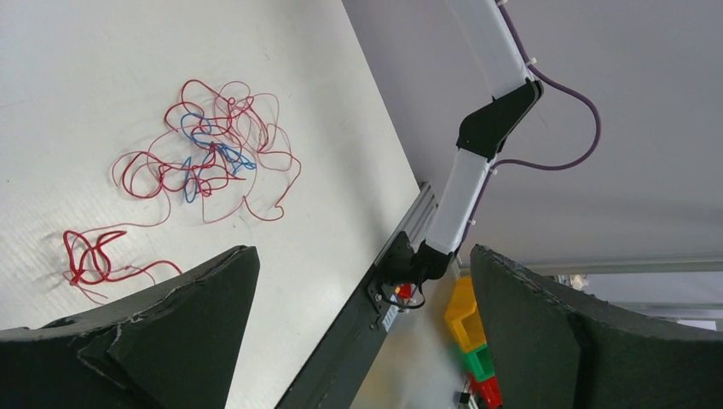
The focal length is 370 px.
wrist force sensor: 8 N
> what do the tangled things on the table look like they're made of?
they look like thin string or thread.
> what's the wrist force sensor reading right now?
8 N
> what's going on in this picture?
a gripper with two dark fingers is over a pale tabletop with tangled red and blue strands on it, and there's a white and black jointed arm off to the right.
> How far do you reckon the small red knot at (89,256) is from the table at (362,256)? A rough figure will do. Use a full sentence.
The actual distance between the small red knot at (89,256) and the table at (362,256) is close to 451 mm.
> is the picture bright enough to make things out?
yeah, it's well lit
